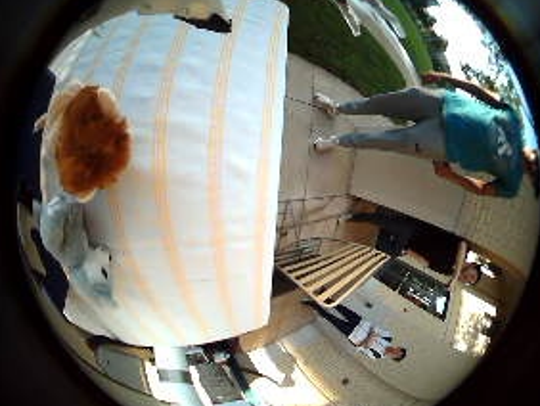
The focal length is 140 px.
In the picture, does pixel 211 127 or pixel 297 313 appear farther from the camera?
pixel 297 313

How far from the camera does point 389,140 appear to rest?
2.045 feet

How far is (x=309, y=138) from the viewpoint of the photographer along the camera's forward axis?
106.3cm

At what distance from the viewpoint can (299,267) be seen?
19.86 inches

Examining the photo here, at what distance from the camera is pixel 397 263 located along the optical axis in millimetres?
3724

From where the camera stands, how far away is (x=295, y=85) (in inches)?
33.66

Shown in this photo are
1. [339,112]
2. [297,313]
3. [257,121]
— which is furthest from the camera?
[297,313]

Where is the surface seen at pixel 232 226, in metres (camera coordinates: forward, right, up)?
(0.196, -0.051, -0.033)

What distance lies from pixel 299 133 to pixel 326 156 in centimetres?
36.2

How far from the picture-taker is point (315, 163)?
117.2cm

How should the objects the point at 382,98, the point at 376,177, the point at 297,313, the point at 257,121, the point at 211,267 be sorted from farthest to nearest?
the point at 297,313, the point at 376,177, the point at 382,98, the point at 211,267, the point at 257,121

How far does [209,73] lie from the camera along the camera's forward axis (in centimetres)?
11.7

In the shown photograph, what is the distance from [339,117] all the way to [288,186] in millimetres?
852

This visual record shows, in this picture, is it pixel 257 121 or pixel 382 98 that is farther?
pixel 382 98

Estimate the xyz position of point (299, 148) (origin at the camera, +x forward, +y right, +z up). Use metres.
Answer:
(1.055, 0.229, 0.418)

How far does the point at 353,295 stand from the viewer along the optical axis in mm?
3147

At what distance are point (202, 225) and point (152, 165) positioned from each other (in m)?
0.092

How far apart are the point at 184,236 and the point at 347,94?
1702mm

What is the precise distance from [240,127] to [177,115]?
0.074 meters

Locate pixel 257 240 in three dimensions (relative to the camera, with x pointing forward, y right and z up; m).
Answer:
(0.223, -0.019, -0.058)

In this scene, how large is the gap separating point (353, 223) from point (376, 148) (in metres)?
1.300

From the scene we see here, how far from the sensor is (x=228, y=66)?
122 mm

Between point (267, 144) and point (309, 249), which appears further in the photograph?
point (309, 249)
